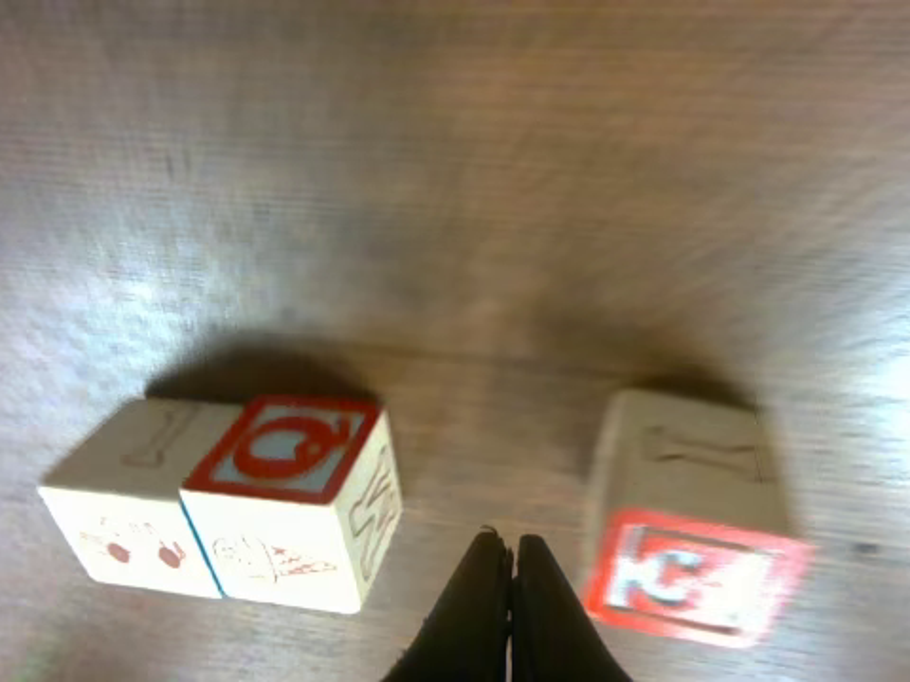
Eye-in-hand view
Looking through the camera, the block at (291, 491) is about 0.11 meters away.
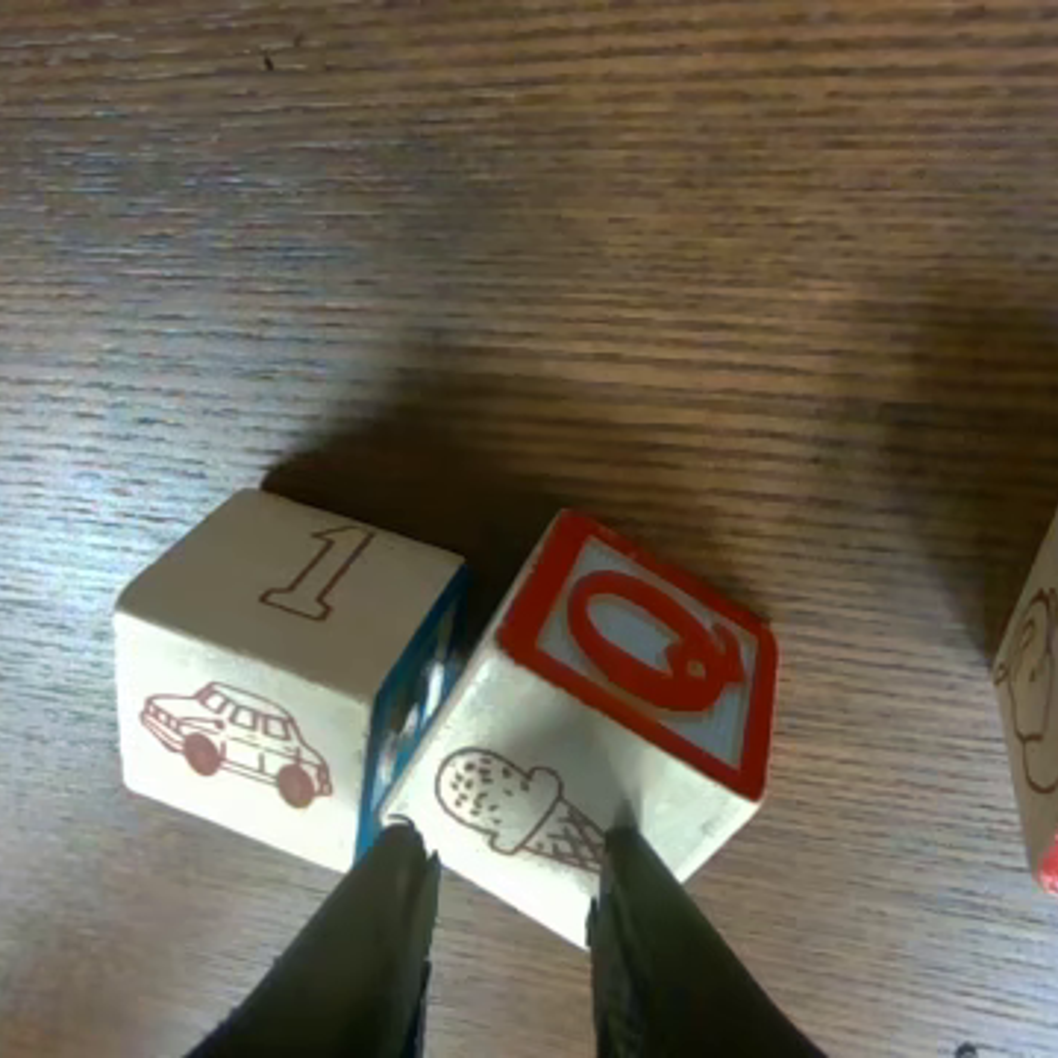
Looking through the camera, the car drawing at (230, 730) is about 0.10 meters away.
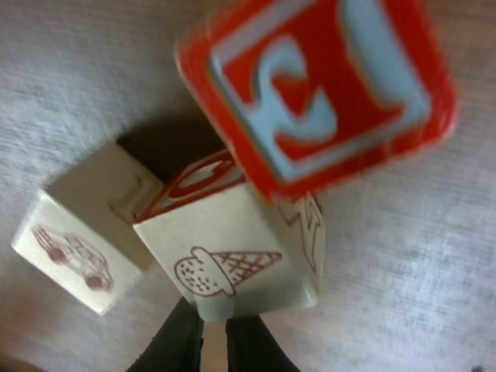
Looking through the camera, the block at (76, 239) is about 0.08 meters away.
